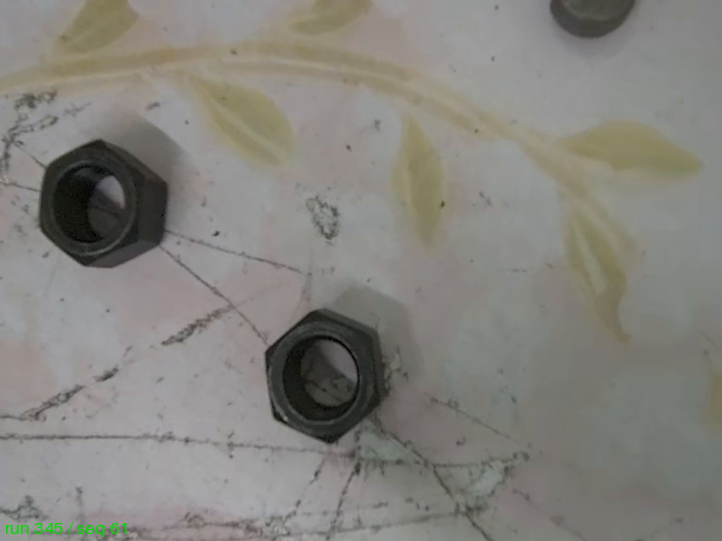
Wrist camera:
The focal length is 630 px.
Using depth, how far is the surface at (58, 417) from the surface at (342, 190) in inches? 3.3 inches.
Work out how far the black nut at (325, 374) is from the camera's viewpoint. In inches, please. 5.7 inches.
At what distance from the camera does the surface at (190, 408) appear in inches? 5.8 inches.
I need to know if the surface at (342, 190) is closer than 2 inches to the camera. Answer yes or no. No.
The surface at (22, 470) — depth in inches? 6.0 inches.
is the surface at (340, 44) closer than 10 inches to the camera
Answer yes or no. Yes.
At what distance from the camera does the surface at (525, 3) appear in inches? 5.6 inches.
